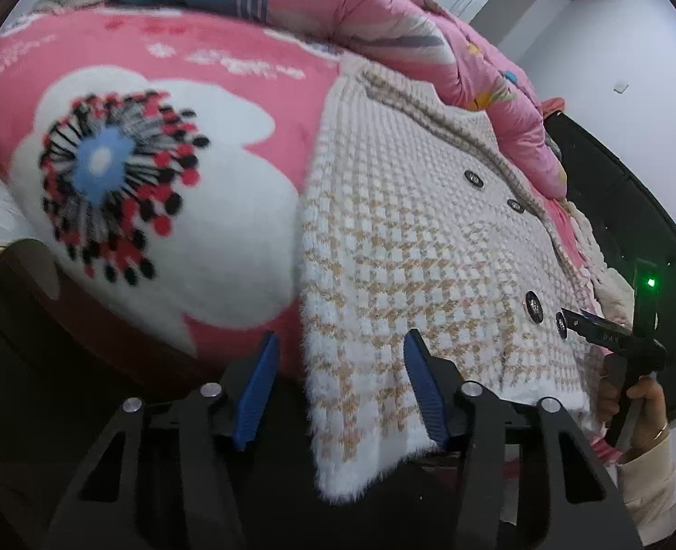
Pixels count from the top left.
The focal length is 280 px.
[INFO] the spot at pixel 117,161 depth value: 0.106 metres
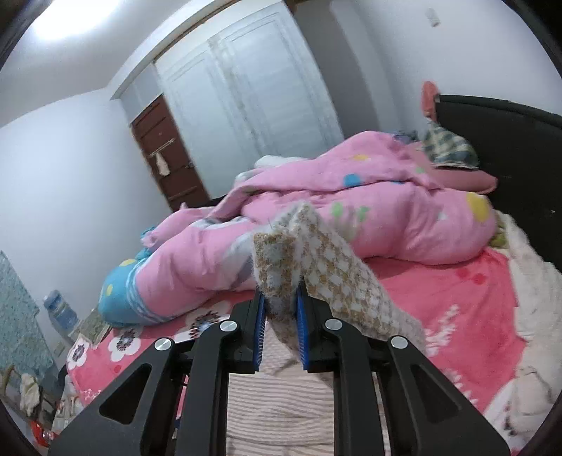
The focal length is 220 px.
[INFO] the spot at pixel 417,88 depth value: 1.185 metres
